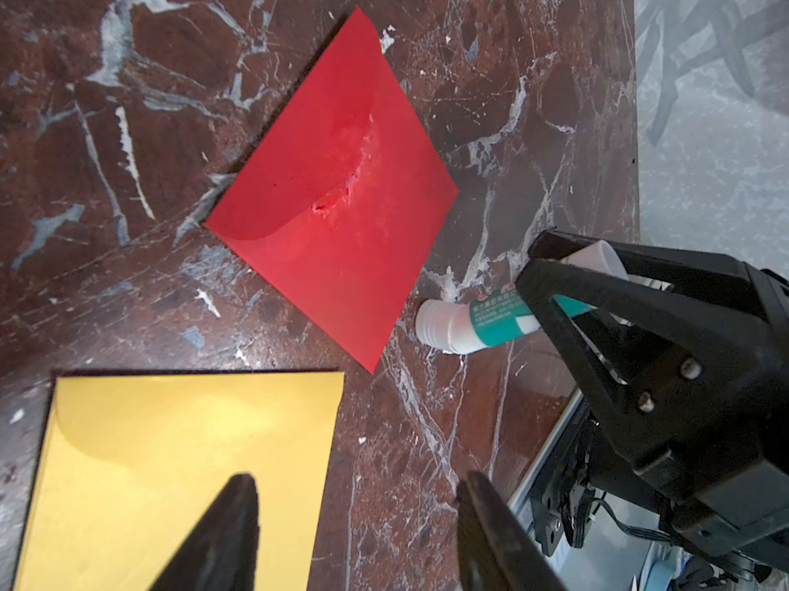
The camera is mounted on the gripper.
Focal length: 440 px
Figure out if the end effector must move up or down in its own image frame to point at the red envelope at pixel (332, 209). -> Up
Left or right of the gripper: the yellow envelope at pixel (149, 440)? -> Left
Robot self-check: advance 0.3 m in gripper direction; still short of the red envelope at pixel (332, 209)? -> No
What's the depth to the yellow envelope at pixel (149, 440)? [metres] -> 0.140 m
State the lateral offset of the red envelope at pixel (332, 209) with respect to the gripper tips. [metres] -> 0.011 m left
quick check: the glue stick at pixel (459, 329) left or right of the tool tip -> Right
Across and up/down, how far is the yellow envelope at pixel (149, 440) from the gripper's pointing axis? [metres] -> 0.066 m left and 0.026 m down
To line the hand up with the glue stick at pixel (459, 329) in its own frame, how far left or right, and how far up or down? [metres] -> 0.050 m right and 0.044 m down
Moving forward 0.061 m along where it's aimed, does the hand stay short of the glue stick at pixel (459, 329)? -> Yes
